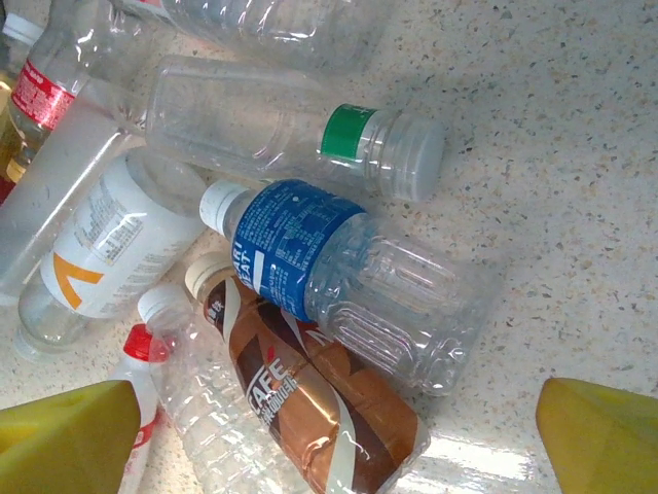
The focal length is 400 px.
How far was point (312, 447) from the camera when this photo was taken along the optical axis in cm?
17.4

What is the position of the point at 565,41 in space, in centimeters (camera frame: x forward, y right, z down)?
(19.1, 11.3, -10.1)

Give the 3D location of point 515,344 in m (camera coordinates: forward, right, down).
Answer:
(0.198, 0.091, 0.046)

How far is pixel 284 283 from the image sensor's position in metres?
0.18

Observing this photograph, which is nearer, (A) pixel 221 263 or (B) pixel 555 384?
(B) pixel 555 384

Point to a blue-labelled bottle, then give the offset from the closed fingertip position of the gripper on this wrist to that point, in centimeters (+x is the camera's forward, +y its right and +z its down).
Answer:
(307, 257), offset (8.2, -1.1, -3.2)

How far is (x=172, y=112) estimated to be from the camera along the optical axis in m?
0.22

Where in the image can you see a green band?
(348, 132)

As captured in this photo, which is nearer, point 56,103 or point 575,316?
point 575,316

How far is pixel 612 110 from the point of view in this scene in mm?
183

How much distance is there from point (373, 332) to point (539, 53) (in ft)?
0.52

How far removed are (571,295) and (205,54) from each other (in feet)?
0.91

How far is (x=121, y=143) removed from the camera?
247 millimetres

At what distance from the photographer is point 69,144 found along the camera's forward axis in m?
0.26

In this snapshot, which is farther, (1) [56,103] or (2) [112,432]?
(1) [56,103]

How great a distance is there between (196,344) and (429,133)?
0.679ft

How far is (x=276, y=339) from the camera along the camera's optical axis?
7.89 inches

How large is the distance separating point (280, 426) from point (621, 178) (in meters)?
0.19

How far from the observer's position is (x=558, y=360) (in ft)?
0.62
